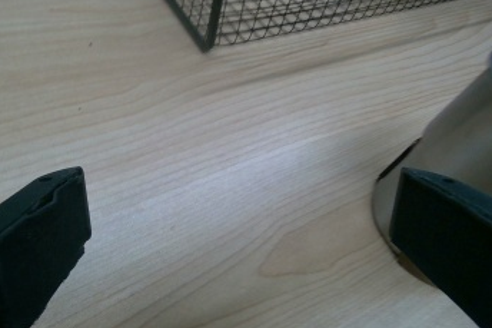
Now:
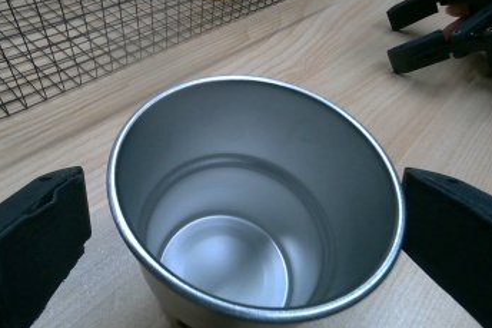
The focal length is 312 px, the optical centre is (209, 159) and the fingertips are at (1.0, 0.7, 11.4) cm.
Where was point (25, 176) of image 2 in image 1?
[251, 98]
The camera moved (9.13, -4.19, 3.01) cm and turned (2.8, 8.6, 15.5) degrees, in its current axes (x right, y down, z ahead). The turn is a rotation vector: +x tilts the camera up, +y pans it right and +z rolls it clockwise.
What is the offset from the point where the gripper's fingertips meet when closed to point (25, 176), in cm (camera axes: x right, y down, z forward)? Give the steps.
In image 1: (251, 98)
Lens distortion: small
With the camera's turn undone = (251, 98) rotated by (-2.8, -8.6, -15.5) degrees = (189, 111)
Disparity in x = 189 - 25 = 164 px
Pixels from centre = 189 - 209 = -20 px
Depth = (focal length × move right - pixels from centre × move ahead) / disparity = (312 × 9.13 - (-20) × 3.01) / 164 = (2848.56 - (-60.2)) / 164 = 2908.76 / 164 = 17.7 cm
Right of the camera = (x - centre x) × depth / focal length = (25 - 209) × 17.7 / 312 = -10.4 cm
Down from the camera = (y - centre y) × depth / focal length = (176 - 159) × 17.7 / 312 = 1.0 cm
Offset = (right, down, depth) - fingertips = (-10.4, 1.0, 17.7) - (1.0, 0.7, 11.4) = (-11.4, 0.3, 6.3) cm
Would the fingertips close on that exact spot? no
